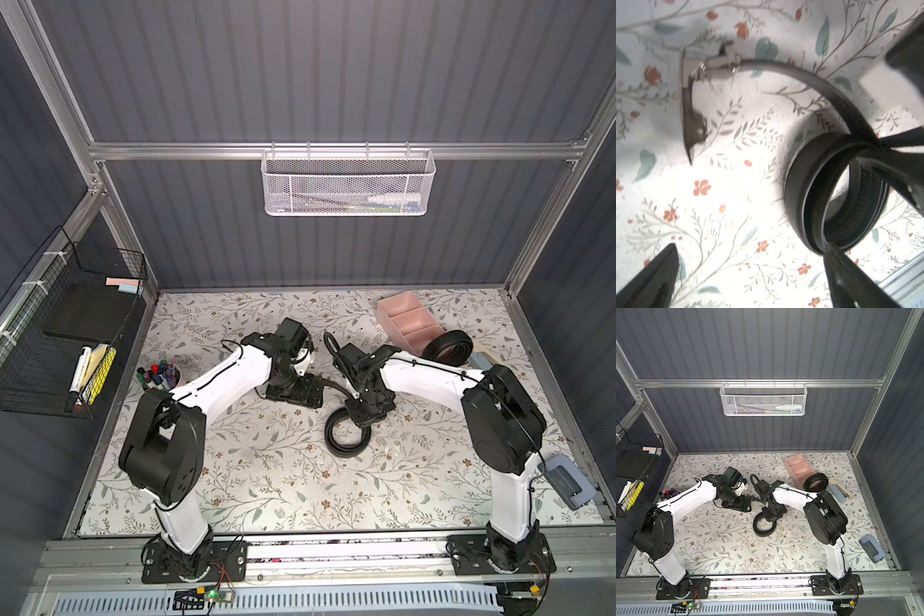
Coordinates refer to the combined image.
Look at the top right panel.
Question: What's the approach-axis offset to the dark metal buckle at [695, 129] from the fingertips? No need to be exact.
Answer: 0.07 m ahead.

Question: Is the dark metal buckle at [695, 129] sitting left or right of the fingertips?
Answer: Hmm, left.

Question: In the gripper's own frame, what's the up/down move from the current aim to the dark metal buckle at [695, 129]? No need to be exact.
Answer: Offset is 0.04 m up.

